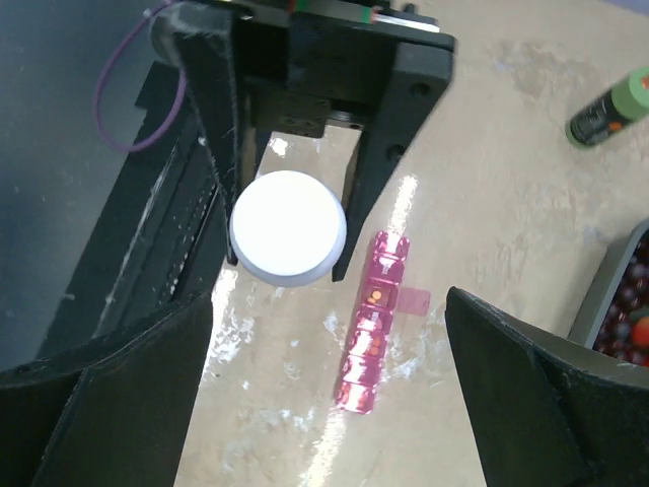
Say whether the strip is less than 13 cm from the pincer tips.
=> no
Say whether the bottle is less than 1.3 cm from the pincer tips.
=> no
